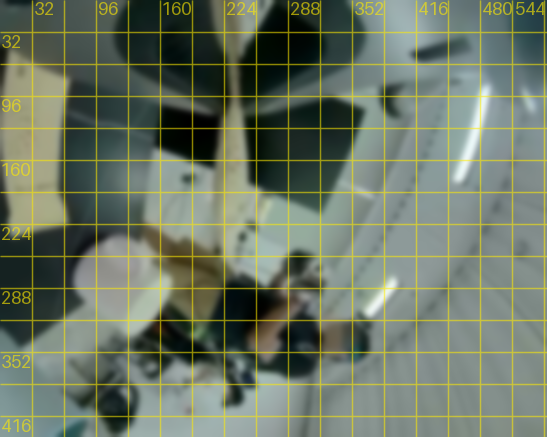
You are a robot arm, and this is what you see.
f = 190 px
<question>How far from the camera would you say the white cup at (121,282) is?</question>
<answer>0.15 meters.</answer>
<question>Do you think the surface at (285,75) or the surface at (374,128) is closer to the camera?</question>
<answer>The surface at (285,75).</answer>
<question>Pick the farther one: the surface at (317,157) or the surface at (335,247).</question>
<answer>The surface at (335,247).</answer>
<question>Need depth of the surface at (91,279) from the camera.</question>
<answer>0.14 meters.</answer>
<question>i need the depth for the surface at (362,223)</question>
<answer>3.86 meters.</answer>
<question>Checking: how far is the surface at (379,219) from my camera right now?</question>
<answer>3.67 meters.</answer>
